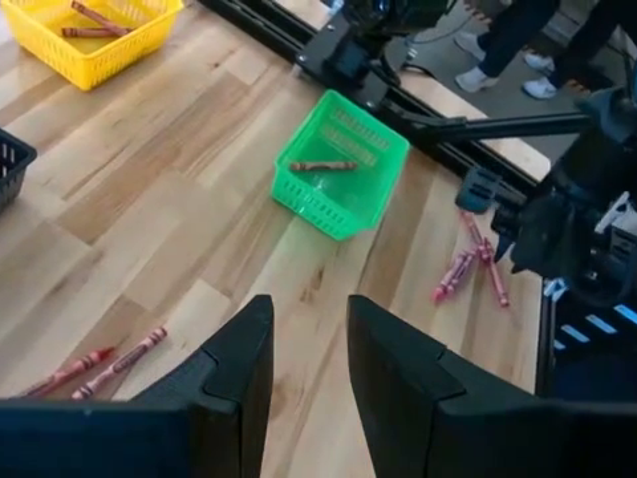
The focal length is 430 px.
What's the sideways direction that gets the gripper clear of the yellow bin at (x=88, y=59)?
right
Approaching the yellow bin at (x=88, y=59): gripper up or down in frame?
up
